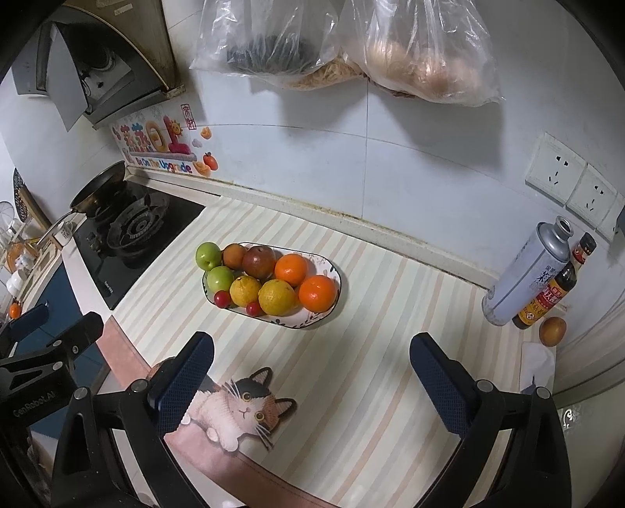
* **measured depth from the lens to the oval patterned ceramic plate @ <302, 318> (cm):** 39
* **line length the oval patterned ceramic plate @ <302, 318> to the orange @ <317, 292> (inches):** 2
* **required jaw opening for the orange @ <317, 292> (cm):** 6
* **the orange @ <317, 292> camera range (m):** 0.37
